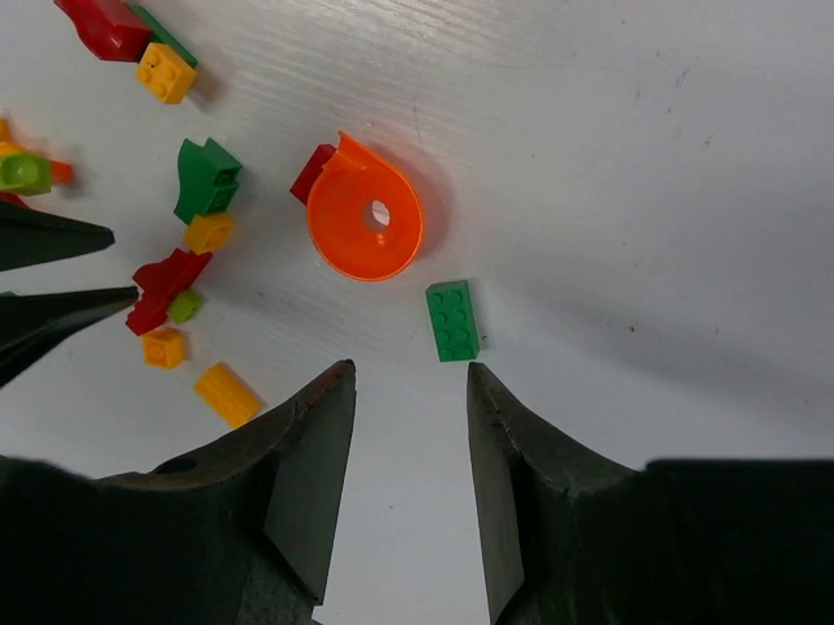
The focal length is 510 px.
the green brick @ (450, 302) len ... 32 millimeters
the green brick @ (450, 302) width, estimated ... 17 millimeters
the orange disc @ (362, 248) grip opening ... 46 millimeters
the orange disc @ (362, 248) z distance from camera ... 205 millimeters
